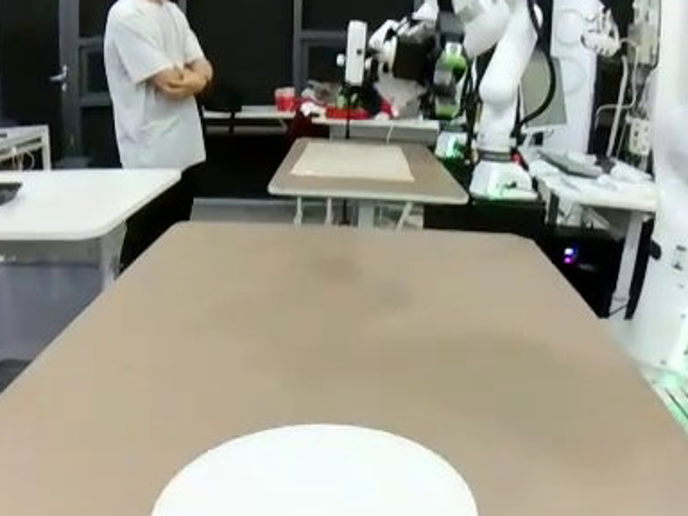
With the spot at <262, 298> as zero, what's the depth of the spot at <63, 58>?

about 12.7 ft

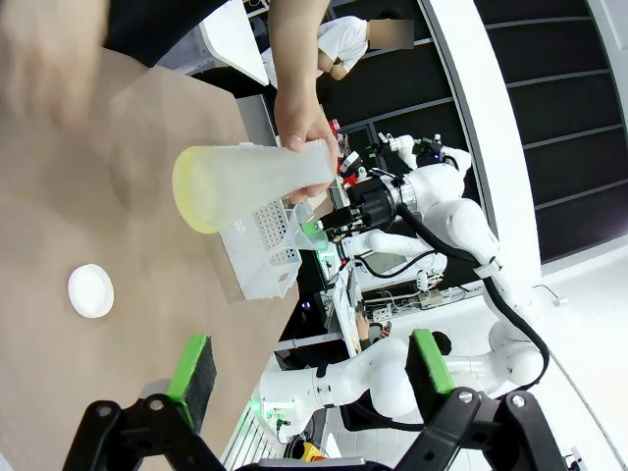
With the spot at <224, 370> as zero, what's the depth of the spot at <477, 137>?

about 11.2 ft

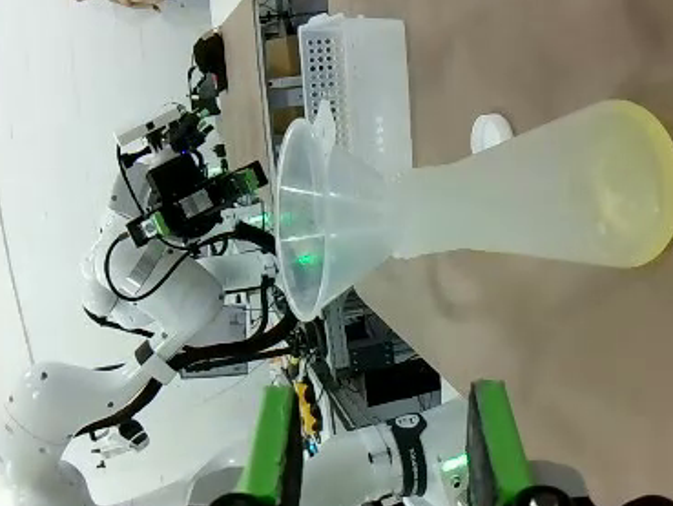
With the spot at <425, 94> as zero, what's the depth of the spot at <61, 178>?

about 12.4 ft

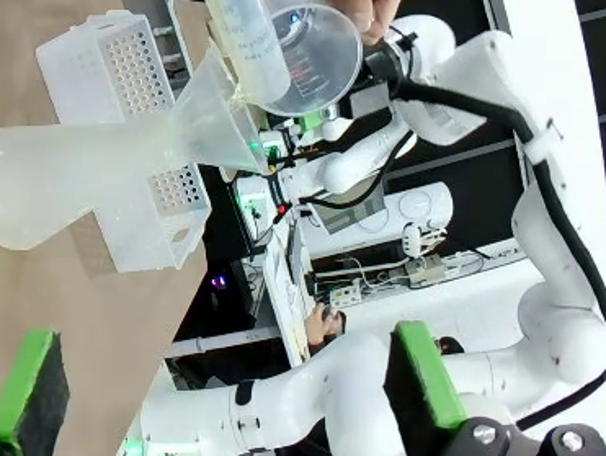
With the spot at <190, 143> as zero, what's the depth of the spot at <214, 370>?

about 6.9 ft

